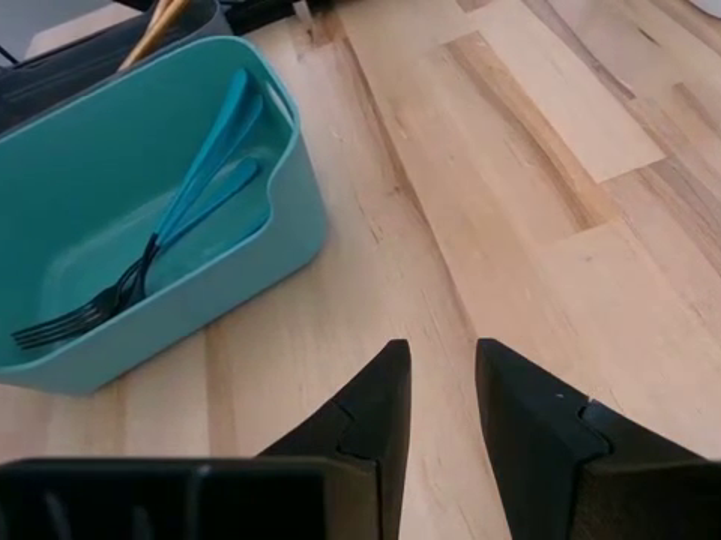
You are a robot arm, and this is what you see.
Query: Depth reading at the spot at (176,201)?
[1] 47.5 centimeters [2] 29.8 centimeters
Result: [2] 29.8 centimeters
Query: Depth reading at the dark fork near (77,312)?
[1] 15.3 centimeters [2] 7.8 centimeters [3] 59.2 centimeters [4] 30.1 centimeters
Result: [4] 30.1 centimeters
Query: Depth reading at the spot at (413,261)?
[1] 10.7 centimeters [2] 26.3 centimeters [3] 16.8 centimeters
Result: [2] 26.3 centimeters
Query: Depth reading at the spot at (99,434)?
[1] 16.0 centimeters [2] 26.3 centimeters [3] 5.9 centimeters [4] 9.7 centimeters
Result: [2] 26.3 centimeters
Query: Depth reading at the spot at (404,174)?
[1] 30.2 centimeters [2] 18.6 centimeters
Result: [1] 30.2 centimeters
